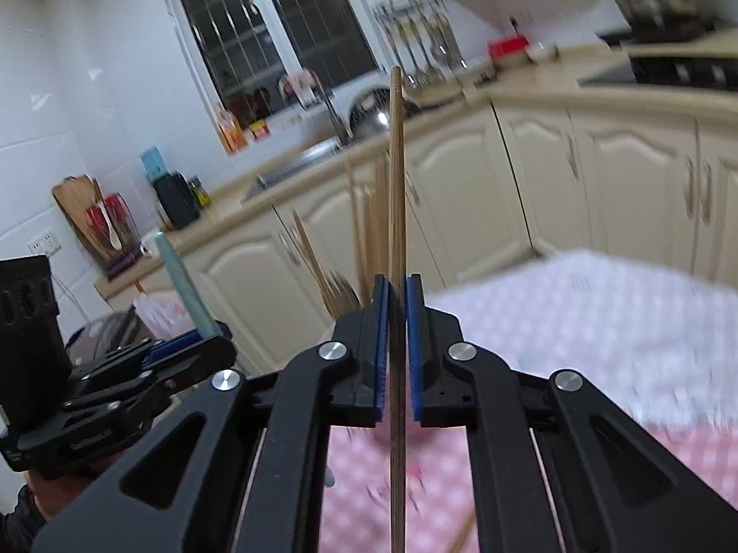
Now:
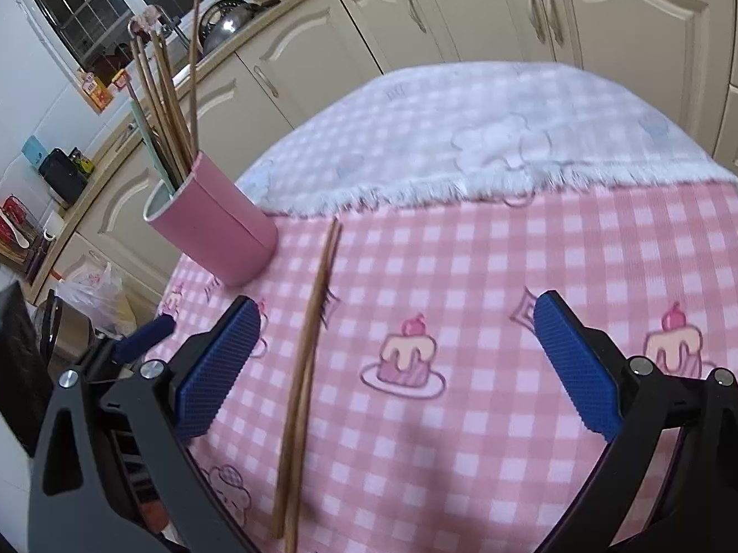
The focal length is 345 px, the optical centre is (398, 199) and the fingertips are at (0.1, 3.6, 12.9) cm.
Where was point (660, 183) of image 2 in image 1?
out of view
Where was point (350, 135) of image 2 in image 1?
[533, 321]
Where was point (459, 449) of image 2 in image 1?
out of view
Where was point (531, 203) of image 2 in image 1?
[686, 441]
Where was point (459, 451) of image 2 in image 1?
out of view
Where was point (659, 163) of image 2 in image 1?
out of view
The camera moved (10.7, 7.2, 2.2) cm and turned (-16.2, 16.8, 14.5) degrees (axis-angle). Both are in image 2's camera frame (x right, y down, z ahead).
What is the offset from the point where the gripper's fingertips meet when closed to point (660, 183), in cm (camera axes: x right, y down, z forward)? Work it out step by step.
Match in image 1: out of view, so can't triangulate
Depth ≈ 17.8 cm
Right of the camera ≈ 17.2 cm
Down from the camera ≈ -1.0 cm
From the fingertips = (right, down, depth) − fingertips = (17.2, -1.0, 17.8) − (0.1, 3.6, 12.9) = (17.1, -4.6, 4.9) cm
Between the fingers? no
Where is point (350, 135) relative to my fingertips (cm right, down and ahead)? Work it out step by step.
Match in image 1: (533, 321)
Lens distortion: too large to triangulate
Depth ≈ 36.9 cm
Right of the camera ≈ -5.3 cm
Down from the camera ≈ -7.0 cm
From the fingertips = (right, down, depth) − fingertips = (-5.3, -7.0, 36.9) − (0.1, 3.6, 12.9) = (-5.4, -10.6, 24.0) cm
Between the fingers? no
